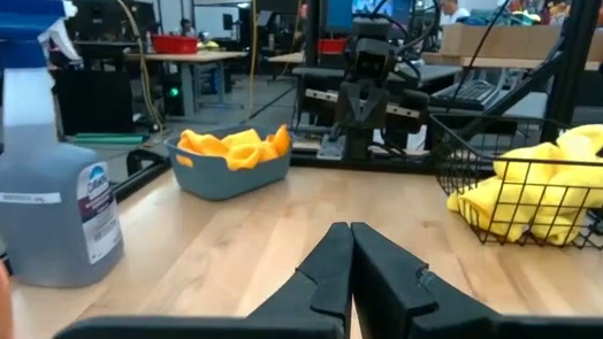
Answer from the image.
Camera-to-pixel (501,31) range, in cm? The camera is 217.4 cm from pixel (501,31).
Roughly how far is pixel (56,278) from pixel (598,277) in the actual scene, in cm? Roughly 59.4 cm.
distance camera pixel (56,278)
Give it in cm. It's 38.4 cm away.
